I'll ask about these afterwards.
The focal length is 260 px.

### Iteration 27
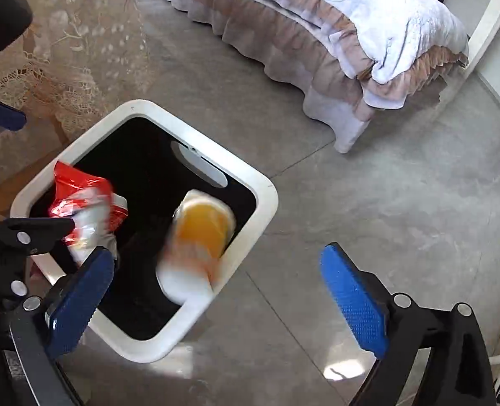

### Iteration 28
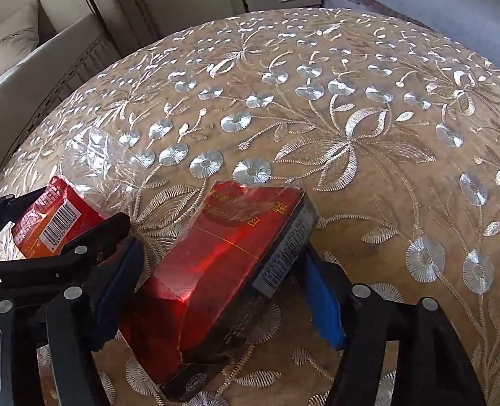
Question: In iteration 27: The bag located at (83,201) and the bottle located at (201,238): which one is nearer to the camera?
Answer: The bag is nearer the lens.

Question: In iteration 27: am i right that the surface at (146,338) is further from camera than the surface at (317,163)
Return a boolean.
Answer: False

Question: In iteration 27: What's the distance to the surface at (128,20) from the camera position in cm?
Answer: Around 32.6 cm.

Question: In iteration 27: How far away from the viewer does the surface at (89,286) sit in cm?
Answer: The surface at (89,286) sits about 7.7 cm away.

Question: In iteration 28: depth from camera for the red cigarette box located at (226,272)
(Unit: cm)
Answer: Somewhere near 8.7 cm.

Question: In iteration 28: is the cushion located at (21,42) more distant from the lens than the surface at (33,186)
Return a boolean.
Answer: True

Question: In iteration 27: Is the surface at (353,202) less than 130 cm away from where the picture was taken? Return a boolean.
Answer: True

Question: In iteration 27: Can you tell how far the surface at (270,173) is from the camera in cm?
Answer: About 60.9 cm from the camera.

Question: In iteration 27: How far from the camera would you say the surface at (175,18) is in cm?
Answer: 88.0 cm or so.

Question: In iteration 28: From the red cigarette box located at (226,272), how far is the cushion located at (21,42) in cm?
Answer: Around 140.3 cm.

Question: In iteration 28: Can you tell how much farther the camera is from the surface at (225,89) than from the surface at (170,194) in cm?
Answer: Around 6.0 cm deeper.

